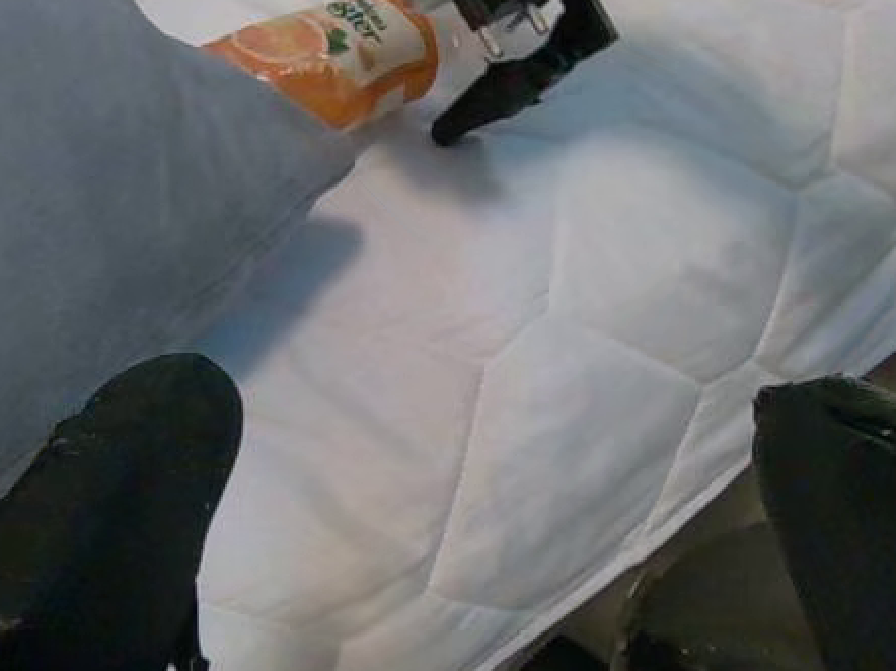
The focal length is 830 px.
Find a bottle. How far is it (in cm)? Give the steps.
Location: (331, 51)
Endpoints: (308, 10), (353, 125)
Size in pixels = √((353 - 308)² + (125 - 10)²) = 123 px
Actual size ≈ 4.3 cm
Distance from the camera = focal length × actual size / size in pixels = 830 × 4.3 / 123 = 29.0 cm
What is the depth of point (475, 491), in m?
0.303
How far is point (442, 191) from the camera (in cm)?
33.4
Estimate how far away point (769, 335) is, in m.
0.374
